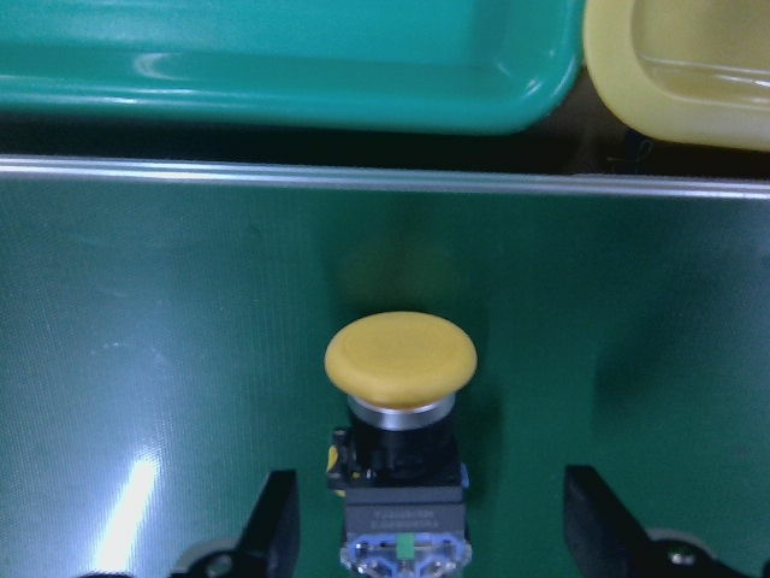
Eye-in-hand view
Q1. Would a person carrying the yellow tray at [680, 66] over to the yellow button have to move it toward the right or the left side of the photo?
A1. left

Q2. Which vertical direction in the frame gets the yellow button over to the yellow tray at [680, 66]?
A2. up

